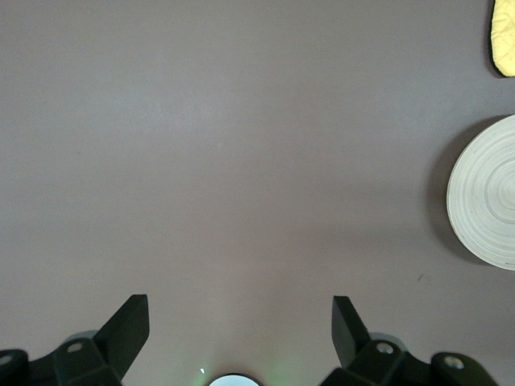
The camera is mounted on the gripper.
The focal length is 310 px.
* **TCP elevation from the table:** 475mm
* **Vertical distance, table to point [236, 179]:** 0mm
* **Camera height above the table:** 626mm
